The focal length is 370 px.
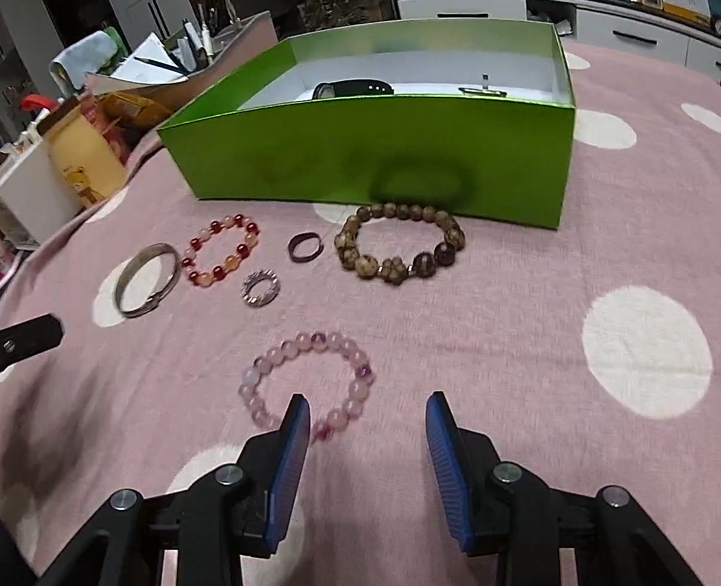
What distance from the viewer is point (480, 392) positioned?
0.456 ft

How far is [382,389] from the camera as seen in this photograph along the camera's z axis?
0.493ft

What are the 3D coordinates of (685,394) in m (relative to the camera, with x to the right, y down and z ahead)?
(0.140, 0.042, 0.110)

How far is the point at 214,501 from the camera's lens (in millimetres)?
66

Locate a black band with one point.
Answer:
(352, 89)

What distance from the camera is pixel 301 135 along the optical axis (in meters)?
0.196

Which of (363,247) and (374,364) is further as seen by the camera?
(363,247)

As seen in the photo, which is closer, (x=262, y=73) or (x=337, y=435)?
(x=337, y=435)

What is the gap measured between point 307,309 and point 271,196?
0.347ft

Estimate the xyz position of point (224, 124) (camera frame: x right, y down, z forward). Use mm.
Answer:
(-86, -107, 207)

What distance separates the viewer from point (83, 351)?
21.1 centimetres

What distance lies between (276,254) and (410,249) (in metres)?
0.080

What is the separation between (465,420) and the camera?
0.134 m

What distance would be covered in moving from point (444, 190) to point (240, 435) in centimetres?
15.9

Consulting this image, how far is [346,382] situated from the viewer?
0.157 meters

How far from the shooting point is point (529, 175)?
0.162m

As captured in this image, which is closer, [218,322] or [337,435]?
[337,435]

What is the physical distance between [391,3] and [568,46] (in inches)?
61.35
